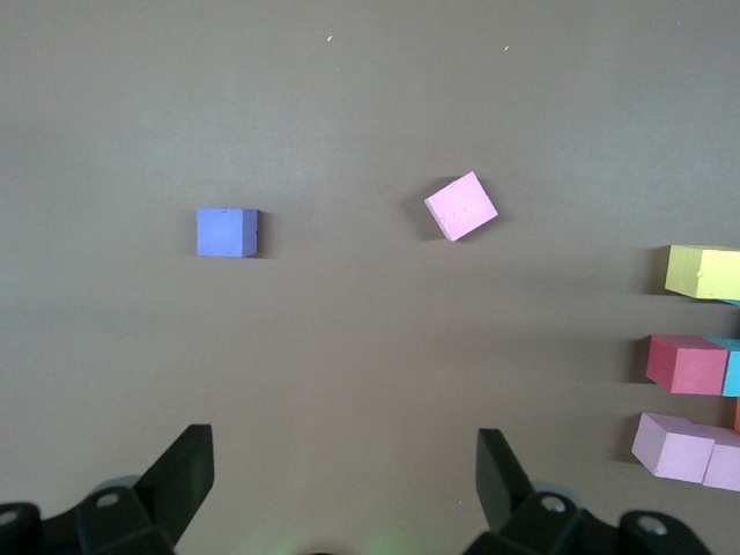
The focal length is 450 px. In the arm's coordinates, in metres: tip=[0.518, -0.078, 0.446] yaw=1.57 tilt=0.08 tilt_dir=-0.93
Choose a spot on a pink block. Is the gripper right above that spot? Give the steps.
Pink block: pixel (460, 207)
Spot straight below the gripper: (386, 283)
Offset right in the image ≈ 0.090 m
Offset up in the image ≈ 0.099 m
Image right, in the arm's axes = (cos(yaw), sin(yaw)) = (cos(1.57), sin(1.57)) = (0.001, 1.000)
Image up, in the arm's axes = (-sin(yaw), cos(yaw)) = (-1.000, 0.001)
Move = offset right × image right + offset up × image up = 0.090 × (0.001, 1.000) + 0.099 × (-1.000, 0.001) = (-0.099, 0.090) m
New position = tip + move = (0.518, -0.078) + (-0.099, 0.090) = (0.419, 0.012) m
Length of the move = √((-0.099)² + 0.090²) = 0.134 m
Lined up (within 0.02 m)? 0.134 ≥ 0.02, so no
